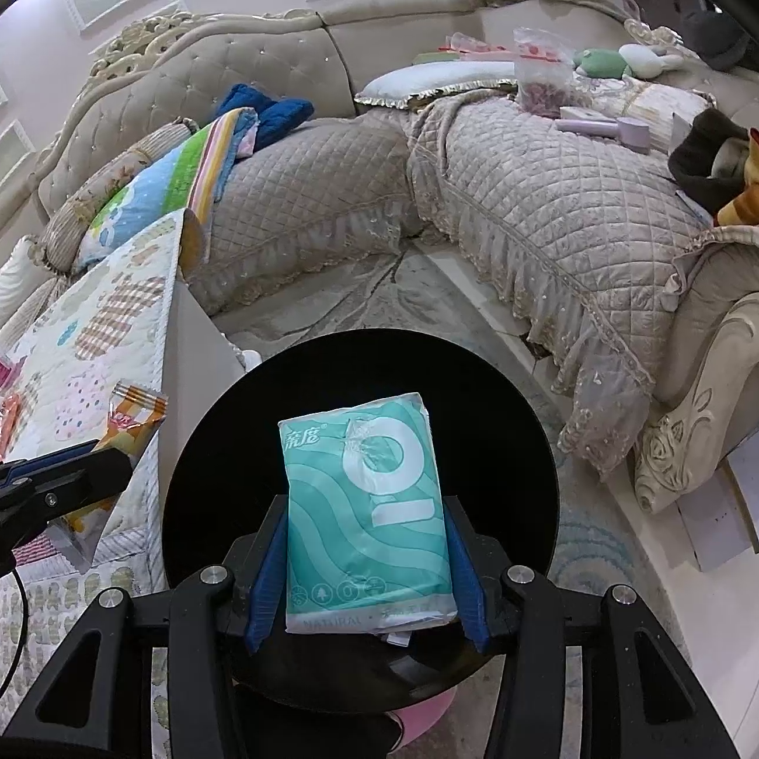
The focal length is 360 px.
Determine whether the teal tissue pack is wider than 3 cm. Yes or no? yes
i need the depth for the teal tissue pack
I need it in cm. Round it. 10 cm
